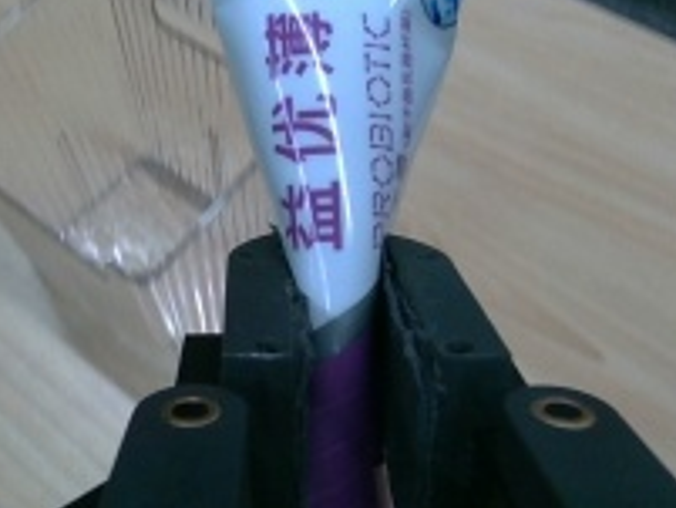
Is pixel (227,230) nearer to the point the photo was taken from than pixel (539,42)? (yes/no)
Yes
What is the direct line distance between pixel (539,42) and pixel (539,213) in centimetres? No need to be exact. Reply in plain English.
The distance from pixel (539,42) to pixel (539,213) is 11 cm.
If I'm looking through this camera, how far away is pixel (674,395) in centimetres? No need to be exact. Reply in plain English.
The scene depth at pixel (674,395) is 31 cm.
